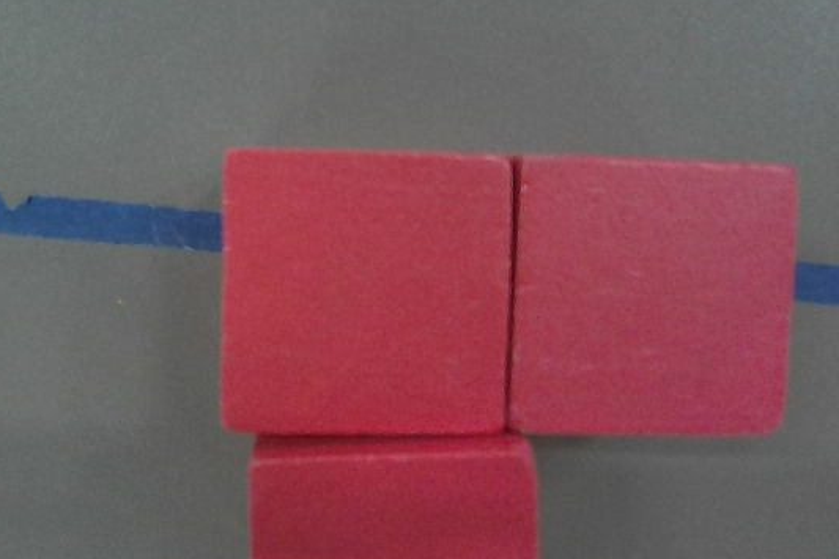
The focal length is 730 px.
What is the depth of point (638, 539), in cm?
18.4
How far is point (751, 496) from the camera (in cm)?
18.4
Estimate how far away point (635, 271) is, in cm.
13.1
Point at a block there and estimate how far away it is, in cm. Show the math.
Location: (655, 285)
Opposite edges: (516, 293), (791, 302)
Apparent span = sqrt((791 - 516)^2 + (302 - 293)^2) = 275 px
Physical span ≈ 5.1 cm
Depth = focal length * physical span / apparent span = 730 * 5.1 / 275 = 13.5 cm
